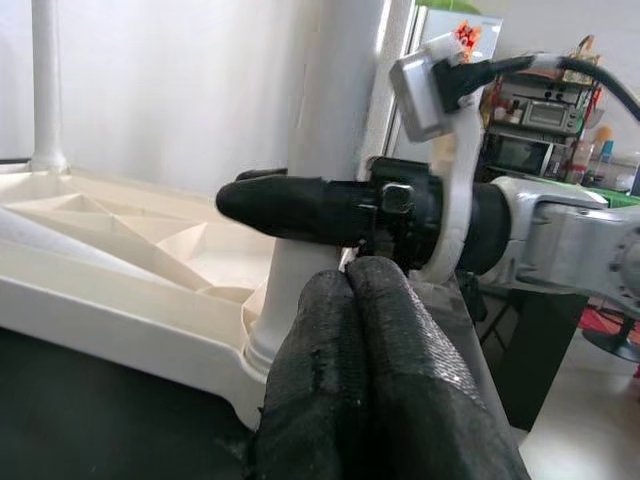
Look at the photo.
Q1. What is the true 3D distance from point x=116, y=313 to point x=437, y=48?
A1. 8.9 inches

Q2. How far does point x=341, y=282 lie from the point of view of this shot?
A2. 3.3 inches

Q3. Depth reading at point x=38, y=295?
A3. 9.8 inches

Q4. Say the depth of point x=437, y=48.
A4. 7.4 inches

Q5. Which one is less deep in the scene, point x=314, y=184 or point x=116, y=313?
A5. point x=314, y=184

Q6. For this image, determine the depth of point x=460, y=120.
A6. 7.5 inches

Q7. please estimate depth for point x=340, y=153
A7. 7.6 inches

